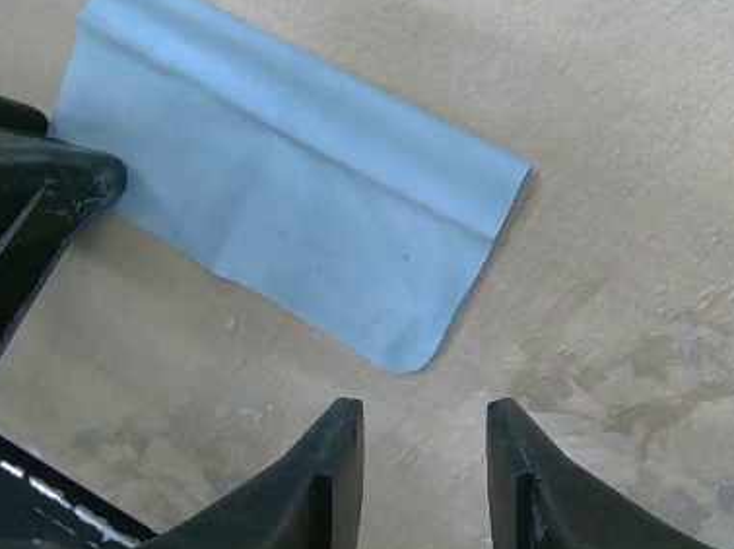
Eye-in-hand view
point (x=53, y=460) or point (x=422, y=241) in front: Point (x=422, y=241)
point (x=224, y=187) distance from lens: 22.3 centimetres
point (x=298, y=49) observed depth: 21.1 centimetres
